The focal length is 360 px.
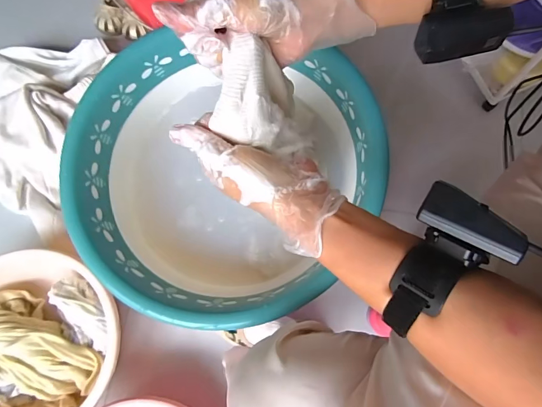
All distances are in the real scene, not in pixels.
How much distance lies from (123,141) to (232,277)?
0.244 meters

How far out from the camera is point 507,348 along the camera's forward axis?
19.4cm

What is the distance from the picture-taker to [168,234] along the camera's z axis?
510 mm

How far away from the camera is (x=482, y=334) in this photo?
201mm

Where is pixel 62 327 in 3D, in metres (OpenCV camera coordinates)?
(-0.391, 0.234, 0.730)

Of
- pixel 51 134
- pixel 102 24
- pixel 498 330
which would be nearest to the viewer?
pixel 498 330

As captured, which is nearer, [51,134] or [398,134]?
[51,134]

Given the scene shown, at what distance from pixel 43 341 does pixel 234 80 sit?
64.9 centimetres

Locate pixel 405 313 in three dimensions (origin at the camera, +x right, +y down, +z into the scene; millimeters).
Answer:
(88, 72, 230)

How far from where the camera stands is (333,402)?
0.266 meters

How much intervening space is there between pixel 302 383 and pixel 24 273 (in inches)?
26.92

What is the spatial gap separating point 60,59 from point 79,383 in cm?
68.4

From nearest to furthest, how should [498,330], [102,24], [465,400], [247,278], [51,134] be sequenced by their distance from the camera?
[498,330]
[465,400]
[247,278]
[51,134]
[102,24]

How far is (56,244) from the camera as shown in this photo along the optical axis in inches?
31.18

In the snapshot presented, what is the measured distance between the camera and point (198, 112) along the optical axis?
54.6cm

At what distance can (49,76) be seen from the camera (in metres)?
0.872

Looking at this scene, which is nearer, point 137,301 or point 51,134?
point 137,301

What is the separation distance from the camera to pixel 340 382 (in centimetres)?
27.9

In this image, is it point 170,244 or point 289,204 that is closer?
point 289,204

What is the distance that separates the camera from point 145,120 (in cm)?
53.3

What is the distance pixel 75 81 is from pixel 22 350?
55.4cm

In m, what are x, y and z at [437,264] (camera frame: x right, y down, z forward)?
(0.108, 0.040, 0.227)

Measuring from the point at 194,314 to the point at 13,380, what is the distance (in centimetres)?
51.5
